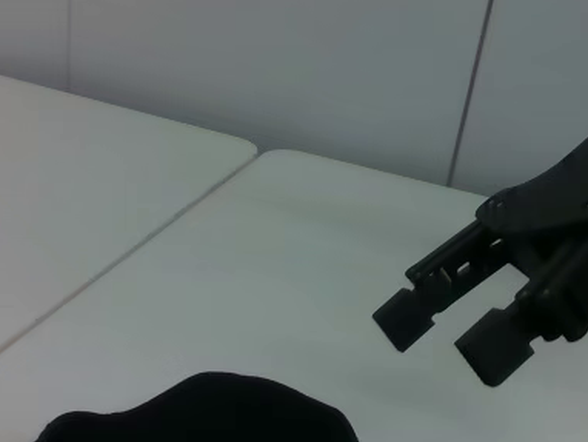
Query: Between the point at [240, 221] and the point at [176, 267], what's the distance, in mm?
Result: 93 mm
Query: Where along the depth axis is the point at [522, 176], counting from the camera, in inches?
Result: 31.7 in
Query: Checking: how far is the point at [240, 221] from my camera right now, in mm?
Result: 695 mm
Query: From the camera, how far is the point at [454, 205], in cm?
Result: 77.1 cm
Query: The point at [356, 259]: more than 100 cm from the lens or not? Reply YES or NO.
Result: NO
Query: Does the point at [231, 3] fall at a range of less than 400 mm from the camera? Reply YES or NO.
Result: NO
